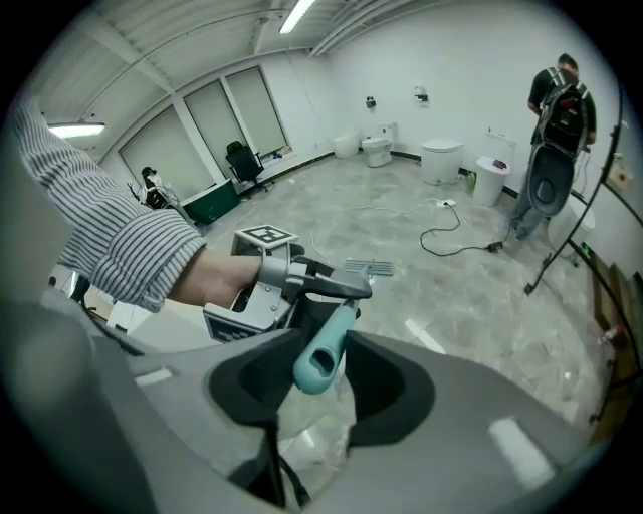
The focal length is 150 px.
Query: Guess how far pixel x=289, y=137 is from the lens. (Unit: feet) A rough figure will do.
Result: 9 feet.
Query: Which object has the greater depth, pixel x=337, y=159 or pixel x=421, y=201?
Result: Pixel x=337, y=159.
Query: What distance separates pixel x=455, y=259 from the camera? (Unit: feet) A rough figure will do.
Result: 3 feet.
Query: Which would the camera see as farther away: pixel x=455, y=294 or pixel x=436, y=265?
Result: Pixel x=436, y=265.
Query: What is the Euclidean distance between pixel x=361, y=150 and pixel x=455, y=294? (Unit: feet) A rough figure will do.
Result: 12 feet.
